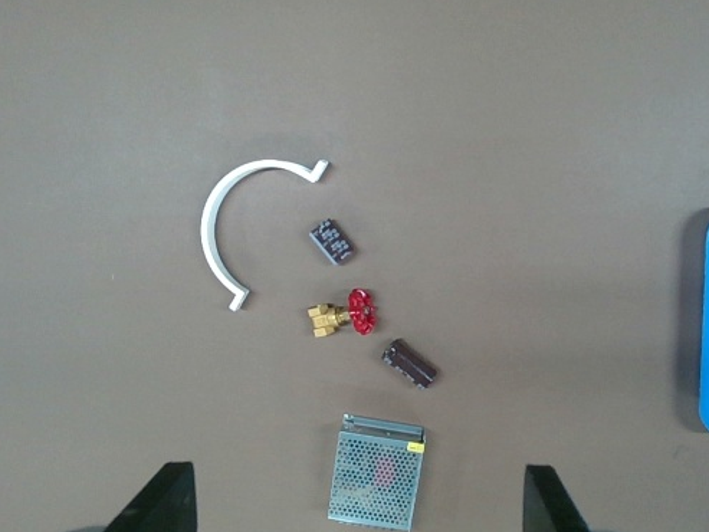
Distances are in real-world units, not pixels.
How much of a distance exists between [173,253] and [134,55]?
228 mm

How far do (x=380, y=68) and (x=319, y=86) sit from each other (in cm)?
7.1

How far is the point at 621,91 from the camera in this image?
1.975ft

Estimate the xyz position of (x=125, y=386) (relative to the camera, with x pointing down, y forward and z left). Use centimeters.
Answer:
(14.7, 69.4, 27.8)

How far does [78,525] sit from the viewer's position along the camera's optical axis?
2.359 feet

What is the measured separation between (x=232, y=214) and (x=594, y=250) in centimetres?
42.0

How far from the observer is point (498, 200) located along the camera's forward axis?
62.7 centimetres

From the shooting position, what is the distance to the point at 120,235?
0.677 metres

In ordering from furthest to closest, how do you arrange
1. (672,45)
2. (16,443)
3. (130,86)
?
1. (16,443)
2. (130,86)
3. (672,45)

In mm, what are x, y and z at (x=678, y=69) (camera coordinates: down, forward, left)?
(-217, 594, -357)

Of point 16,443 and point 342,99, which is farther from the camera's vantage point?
point 16,443

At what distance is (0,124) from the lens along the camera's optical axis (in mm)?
678

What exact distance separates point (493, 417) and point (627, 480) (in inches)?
7.14

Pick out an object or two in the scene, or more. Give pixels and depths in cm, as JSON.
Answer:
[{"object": "capacitor", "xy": [409, 361], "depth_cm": 63.3}]

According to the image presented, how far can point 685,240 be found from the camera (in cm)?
60.9

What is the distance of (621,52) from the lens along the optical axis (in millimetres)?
598

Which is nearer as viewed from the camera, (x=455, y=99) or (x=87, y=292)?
(x=455, y=99)

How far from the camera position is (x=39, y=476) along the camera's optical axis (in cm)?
71.7
